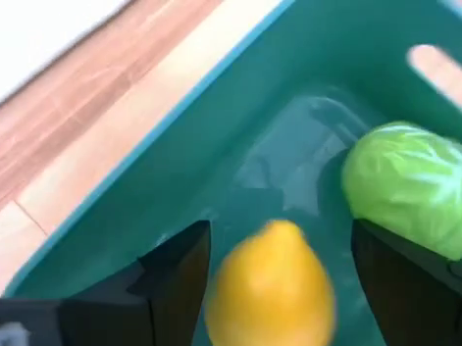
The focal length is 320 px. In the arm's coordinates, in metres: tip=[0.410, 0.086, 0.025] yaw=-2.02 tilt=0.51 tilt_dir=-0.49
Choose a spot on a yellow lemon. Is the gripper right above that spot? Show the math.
Yellow lemon: at (271, 300)
Going straight down, the gripper lands at: (280, 231)
Offset right in the picture ≈ -0.003 m
Offset up in the picture ≈ -0.021 m
Picture right, in the arm's axes = (cos(yaw), sin(yaw)) = (cos(-2.02), sin(-2.02)) = (-0.434, -0.901)
Picture up, in the arm's axes = (-sin(yaw), cos(yaw)) = (0.901, -0.434)
Move = offset right × picture right + offset up × picture up = -0.003 × (-0.434, -0.901) + (-0.021) × (0.901, -0.434) = (-0.018, 0.012) m
Target = tip + move = (0.410, 0.086) + (-0.018, 0.012) = (0.392, 0.098) m
Length of the move = √((-0.018)² + 0.012²) = 0.022 m
Lined up (within 0.02 m)? 0.022 ≥ 0.02, so no
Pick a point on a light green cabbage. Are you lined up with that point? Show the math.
Light green cabbage: at (419, 184)
Going straight down, the gripper lands at: (280, 231)
Offset right in the picture ≈ 0.046 m
Offset up in the picture ≈ 0.015 m
Picture right, in the arm's axes = (cos(yaw), sin(yaw)) = (cos(-2.02), sin(-2.02)) = (-0.434, -0.901)
Picture up, in the arm's axes = (-sin(yaw), cos(yaw)) = (0.901, -0.434)
Move = offset right × picture right + offset up × picture up = 0.046 × (-0.434, -0.901) + 0.015 × (0.901, -0.434) = (-0.006, -0.048) m
Target = tip + move = (0.410, 0.086) + (-0.006, -0.048) = (0.404, 0.038) m
Length of the move = √((-0.006)² + (-0.048)²) = 0.048 m
Lined up (within 0.02 m)? 0.048 ≥ 0.02, so no
